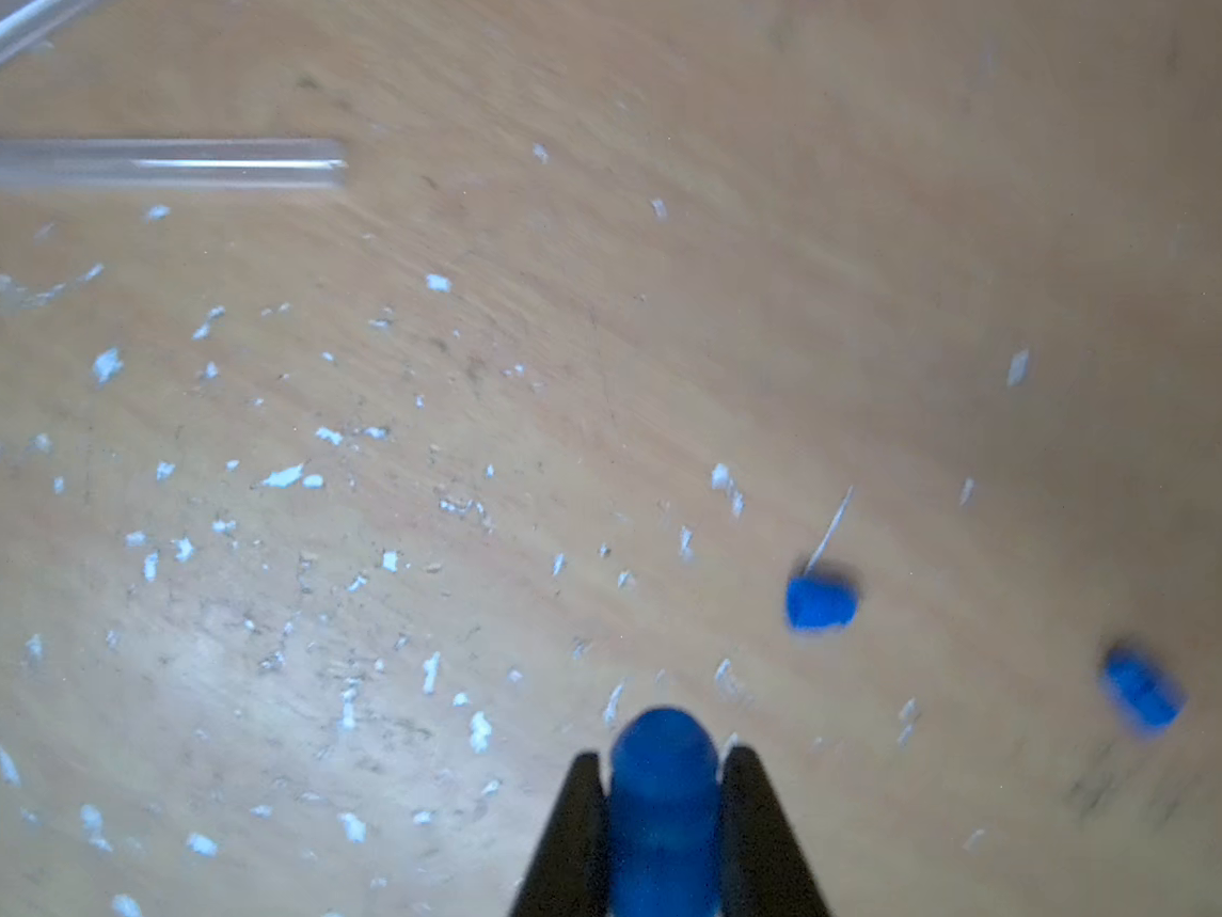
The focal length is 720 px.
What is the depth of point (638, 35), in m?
0.263
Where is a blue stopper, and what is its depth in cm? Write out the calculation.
Position in the image: (665, 826)
Edge pixels: (609, 827), (718, 827)
Size in pixels = 718 - 609 = 109 px
True size ≈ 1.2 cm
Depth = focal length · true size / size in pixels = 720 · 1.2 / 109 = 7.9 cm
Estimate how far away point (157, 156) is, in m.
0.256
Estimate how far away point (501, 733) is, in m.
0.240
